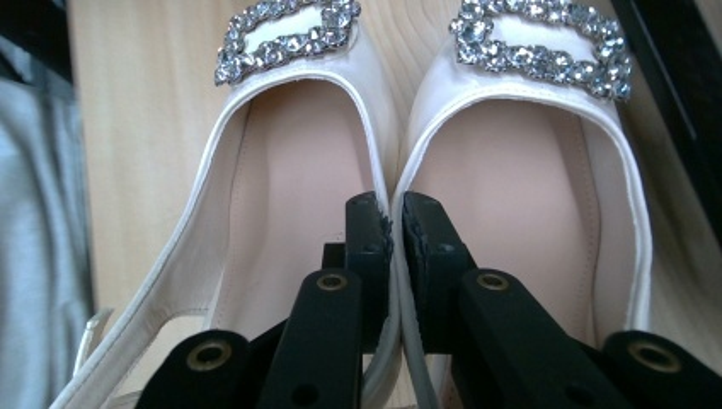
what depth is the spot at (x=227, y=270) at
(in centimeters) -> 16.8 cm.
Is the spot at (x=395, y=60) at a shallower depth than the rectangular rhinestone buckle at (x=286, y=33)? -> No.
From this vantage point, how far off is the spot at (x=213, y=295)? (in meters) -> 0.162 m.
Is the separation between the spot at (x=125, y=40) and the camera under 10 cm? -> No.
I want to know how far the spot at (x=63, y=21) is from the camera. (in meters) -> 0.296 m.
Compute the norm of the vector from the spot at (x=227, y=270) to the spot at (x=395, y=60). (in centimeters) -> 15.6 cm.
